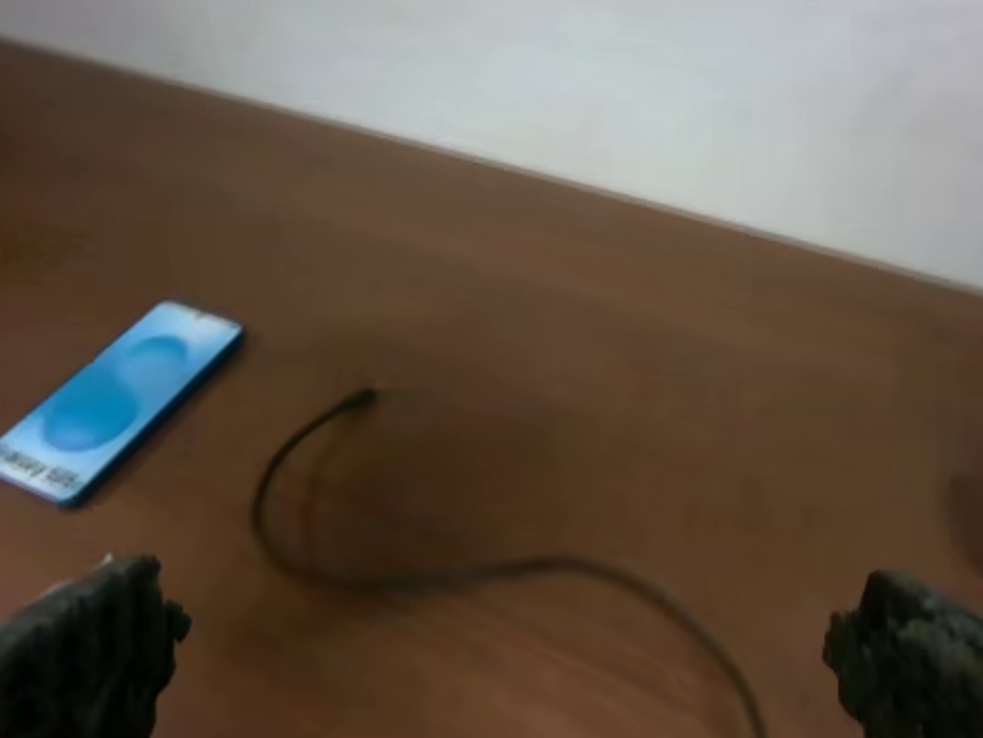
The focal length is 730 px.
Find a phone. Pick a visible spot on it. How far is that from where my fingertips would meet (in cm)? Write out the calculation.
Where the fingertips would meet: at (513, 600), depth ≈ 9.5 cm
Phone: at (67, 444), depth ≈ 42.6 cm
Ahead = object depth − fingertip depth = 42.6 − 9.5 = 33.1 cm
Right of the fingertips ≈ -26.5 cm
Down from the fingertips ≈ 3.1 cm
Straight-line distance = √(ahead² + right² + down²) = √(33.1² + (-26.5)² + 3.1²) = 42.5 cm
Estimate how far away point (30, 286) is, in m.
0.539
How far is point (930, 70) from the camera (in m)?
0.503
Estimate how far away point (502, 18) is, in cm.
60.9
